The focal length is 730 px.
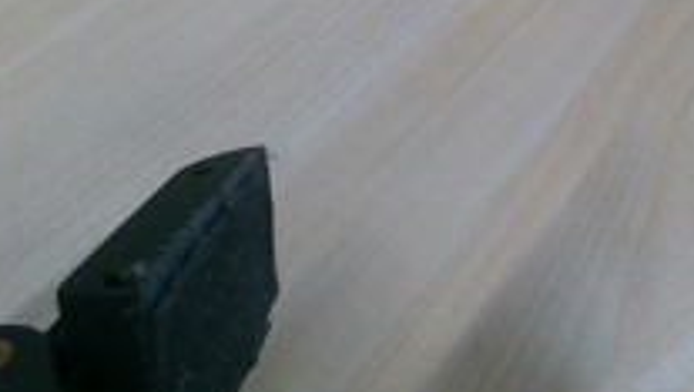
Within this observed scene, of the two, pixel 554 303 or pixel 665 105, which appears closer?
pixel 554 303

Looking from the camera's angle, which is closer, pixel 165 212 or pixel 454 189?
pixel 165 212

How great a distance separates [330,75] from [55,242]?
0.055 metres

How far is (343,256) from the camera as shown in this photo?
0.413ft

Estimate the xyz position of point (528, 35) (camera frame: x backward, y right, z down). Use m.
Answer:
(-0.154, 0.040, -0.035)

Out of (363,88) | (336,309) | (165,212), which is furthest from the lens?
(363,88)

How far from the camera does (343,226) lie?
128mm

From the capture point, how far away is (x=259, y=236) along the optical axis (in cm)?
9.1

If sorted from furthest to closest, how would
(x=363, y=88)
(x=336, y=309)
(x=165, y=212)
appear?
(x=363, y=88) → (x=336, y=309) → (x=165, y=212)

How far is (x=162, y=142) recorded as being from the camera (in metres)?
0.131

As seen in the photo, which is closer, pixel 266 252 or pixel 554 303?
pixel 266 252

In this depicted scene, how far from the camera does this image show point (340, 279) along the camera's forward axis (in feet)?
0.407

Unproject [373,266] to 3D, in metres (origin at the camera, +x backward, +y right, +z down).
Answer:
(-0.126, 0.005, 0.012)

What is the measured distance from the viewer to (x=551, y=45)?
6.05 inches

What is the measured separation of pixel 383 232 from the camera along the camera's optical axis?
0.423ft

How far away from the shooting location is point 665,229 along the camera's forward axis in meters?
0.137

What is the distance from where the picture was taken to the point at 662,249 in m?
0.135

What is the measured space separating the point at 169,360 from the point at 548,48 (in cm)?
11.2

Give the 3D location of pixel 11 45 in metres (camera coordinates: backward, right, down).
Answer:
(-0.135, -0.058, -0.027)

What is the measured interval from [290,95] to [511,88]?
45 millimetres

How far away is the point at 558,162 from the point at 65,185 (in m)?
0.088

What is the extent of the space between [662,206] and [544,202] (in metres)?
0.026

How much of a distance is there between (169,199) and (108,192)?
0.156 ft
